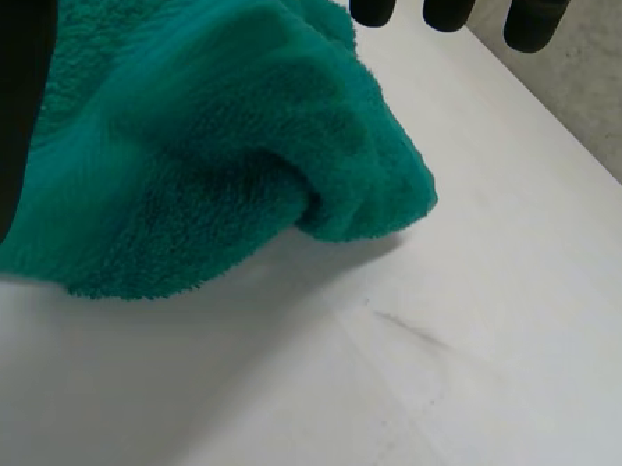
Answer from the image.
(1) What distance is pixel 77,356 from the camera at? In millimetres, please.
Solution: approximately 165 millimetres
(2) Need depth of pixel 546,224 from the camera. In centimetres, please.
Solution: approximately 42.1 centimetres
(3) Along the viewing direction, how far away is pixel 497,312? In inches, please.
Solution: approximately 11.9 inches
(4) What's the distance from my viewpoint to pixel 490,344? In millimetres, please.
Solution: approximately 281 millimetres
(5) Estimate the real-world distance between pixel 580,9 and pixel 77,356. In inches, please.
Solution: approximately 25.5 inches
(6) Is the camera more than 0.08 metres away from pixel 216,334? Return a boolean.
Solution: true
